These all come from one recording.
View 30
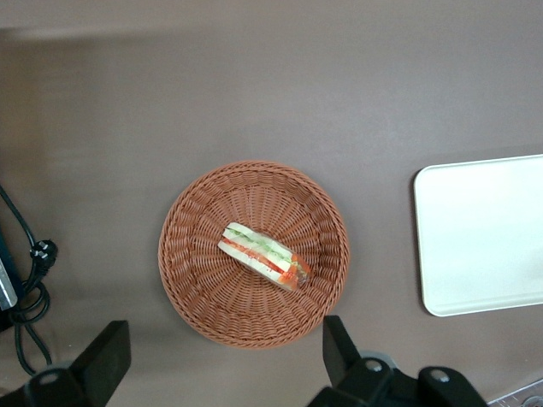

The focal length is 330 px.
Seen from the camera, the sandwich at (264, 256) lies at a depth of 46.3 centimeters.
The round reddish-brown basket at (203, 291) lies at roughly 54.8 centimeters from the camera.
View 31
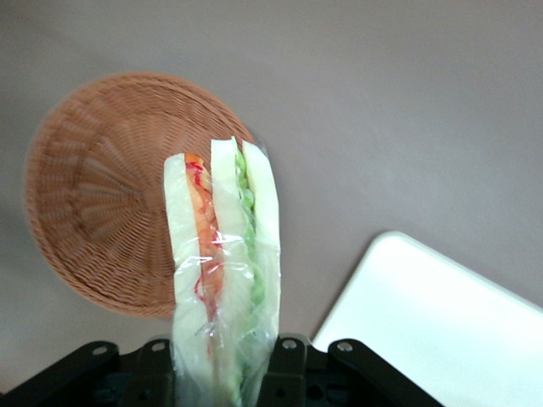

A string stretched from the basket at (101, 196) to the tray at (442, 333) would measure 50.4 centimeters.
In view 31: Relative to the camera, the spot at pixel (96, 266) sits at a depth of 43.1 centimeters.
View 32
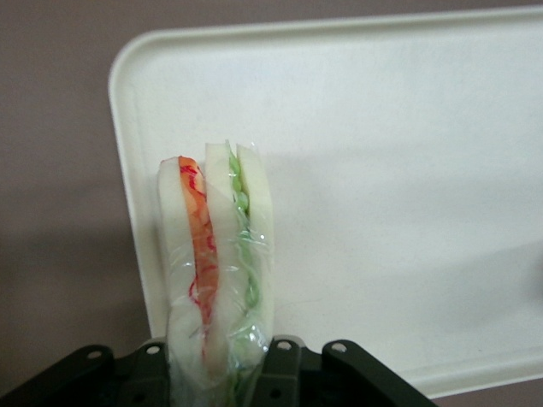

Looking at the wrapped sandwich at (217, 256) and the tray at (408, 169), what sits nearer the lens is the wrapped sandwich.
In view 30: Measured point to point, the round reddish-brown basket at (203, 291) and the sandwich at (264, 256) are 15.1 centimeters apart.
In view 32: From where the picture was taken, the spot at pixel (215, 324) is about 12.1 centimeters away.
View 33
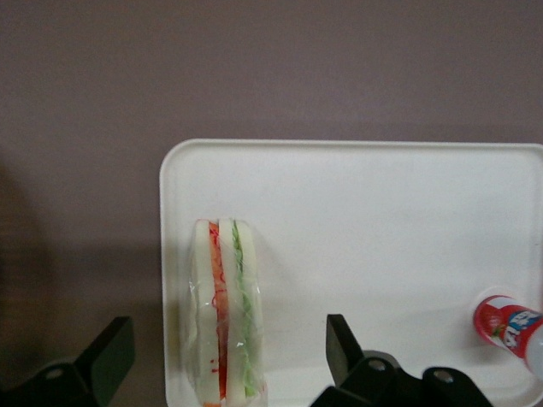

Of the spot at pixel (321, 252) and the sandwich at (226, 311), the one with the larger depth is the spot at pixel (321, 252).
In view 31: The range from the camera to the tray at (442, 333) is 45.9 centimeters.
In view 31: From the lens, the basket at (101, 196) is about 43.8 centimeters away.
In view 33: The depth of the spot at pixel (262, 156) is 29.8 centimeters.
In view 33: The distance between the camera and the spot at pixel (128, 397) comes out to 30.5 centimeters.
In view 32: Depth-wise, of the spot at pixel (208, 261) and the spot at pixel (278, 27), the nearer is the spot at pixel (208, 261).
